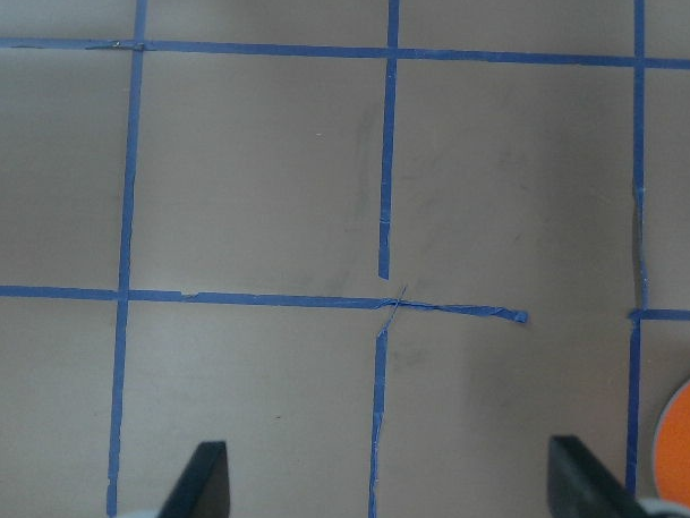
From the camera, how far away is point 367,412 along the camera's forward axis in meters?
0.49

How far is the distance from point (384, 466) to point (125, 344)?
0.873ft

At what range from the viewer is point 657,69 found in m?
0.50

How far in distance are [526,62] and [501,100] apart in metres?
0.04

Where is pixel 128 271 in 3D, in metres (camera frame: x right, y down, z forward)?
(-0.203, 0.012, 0.493)

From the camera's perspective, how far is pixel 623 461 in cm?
48.2

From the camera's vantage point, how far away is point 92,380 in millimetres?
488

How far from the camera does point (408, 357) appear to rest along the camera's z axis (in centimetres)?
48.8

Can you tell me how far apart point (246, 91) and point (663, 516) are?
18.67 inches

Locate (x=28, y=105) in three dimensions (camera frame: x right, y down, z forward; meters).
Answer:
(-0.301, -0.146, 0.500)

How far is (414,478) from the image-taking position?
483mm

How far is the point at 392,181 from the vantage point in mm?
495

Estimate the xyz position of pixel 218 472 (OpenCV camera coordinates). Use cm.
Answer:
(-3.3, 5.5, 13.5)

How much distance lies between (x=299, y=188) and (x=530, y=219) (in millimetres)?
218

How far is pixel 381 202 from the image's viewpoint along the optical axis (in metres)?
0.49

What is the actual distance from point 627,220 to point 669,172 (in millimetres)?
61

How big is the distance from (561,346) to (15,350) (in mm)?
509

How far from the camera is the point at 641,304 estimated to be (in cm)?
48.9
